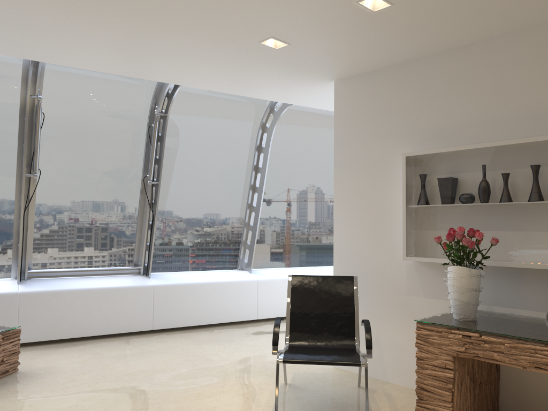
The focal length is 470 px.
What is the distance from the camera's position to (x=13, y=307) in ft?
17.5

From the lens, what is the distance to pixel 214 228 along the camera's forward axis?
698cm

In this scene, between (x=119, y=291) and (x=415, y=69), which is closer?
(x=415, y=69)

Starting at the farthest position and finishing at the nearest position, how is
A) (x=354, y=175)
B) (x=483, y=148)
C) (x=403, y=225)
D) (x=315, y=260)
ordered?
(x=315, y=260) → (x=354, y=175) → (x=403, y=225) → (x=483, y=148)

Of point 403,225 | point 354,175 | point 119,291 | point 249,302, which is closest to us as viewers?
point 403,225

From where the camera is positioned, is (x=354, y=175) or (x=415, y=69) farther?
(x=354, y=175)

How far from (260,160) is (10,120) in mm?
3264

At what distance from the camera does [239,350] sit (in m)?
5.36

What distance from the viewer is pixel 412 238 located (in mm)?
3988

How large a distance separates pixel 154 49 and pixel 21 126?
2.33 m

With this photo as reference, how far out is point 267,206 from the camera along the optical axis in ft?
24.1

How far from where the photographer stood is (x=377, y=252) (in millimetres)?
4430

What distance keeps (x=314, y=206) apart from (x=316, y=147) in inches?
38.2

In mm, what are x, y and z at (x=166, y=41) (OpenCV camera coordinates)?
(-881, -1346, 3896)

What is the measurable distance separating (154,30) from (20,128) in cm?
266

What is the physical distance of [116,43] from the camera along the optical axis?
3942 mm

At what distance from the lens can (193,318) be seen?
642 cm

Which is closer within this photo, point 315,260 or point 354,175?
point 354,175

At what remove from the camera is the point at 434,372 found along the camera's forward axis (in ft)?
10.4

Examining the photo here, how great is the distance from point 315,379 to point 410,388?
2.73 ft

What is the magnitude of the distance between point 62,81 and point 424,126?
4.01m

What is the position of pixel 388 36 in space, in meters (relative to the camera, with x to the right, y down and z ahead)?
(0.91, -1.34, 3.75)

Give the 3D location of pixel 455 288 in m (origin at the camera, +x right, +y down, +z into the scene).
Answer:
(1.26, 0.57, 3.29)
